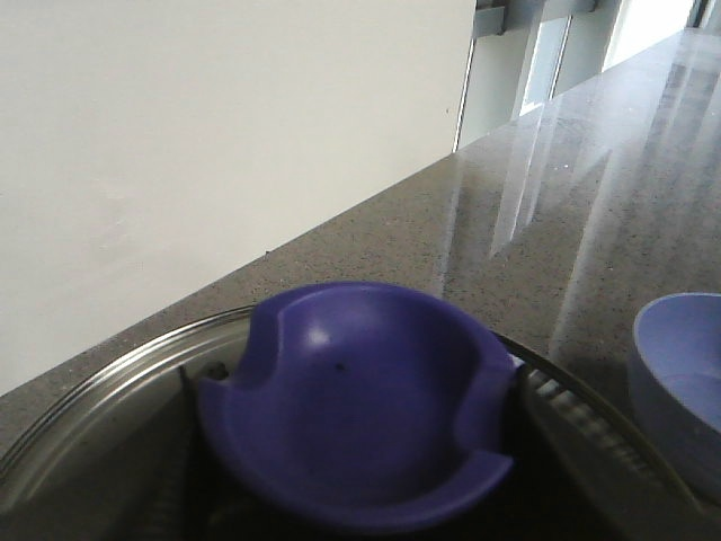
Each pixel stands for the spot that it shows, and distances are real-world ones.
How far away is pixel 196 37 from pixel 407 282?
25.0cm

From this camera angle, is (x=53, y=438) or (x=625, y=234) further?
(x=625, y=234)

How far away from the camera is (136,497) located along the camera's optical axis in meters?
0.083

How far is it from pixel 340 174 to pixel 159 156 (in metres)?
0.211

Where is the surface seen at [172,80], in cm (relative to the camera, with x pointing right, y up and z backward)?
(-12.0, 10.7, -35.8)

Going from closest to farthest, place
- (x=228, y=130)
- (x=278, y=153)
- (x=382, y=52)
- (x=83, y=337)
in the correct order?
(x=83, y=337) < (x=228, y=130) < (x=278, y=153) < (x=382, y=52)

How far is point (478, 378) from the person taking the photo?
10.3 cm

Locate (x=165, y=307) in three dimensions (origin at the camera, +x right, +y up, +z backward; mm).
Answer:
(-146, -44, -415)

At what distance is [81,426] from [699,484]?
1.004 ft

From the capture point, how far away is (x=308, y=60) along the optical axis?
453 mm

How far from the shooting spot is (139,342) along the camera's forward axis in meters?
0.385

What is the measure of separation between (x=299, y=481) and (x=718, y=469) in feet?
0.927

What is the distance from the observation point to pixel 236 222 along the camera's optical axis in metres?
0.447

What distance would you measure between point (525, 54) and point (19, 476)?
5.221 feet

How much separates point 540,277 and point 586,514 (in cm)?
43.6

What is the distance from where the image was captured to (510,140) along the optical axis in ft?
2.664

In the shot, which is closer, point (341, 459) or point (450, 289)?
point (341, 459)

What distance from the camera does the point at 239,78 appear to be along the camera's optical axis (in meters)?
0.401

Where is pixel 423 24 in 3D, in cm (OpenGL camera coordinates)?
(6.3, 22.9, -57.1)

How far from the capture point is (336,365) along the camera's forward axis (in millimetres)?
112

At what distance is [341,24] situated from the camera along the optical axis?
1.548 ft

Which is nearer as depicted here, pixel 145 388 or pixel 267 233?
pixel 145 388

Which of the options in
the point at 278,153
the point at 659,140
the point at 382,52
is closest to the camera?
the point at 278,153
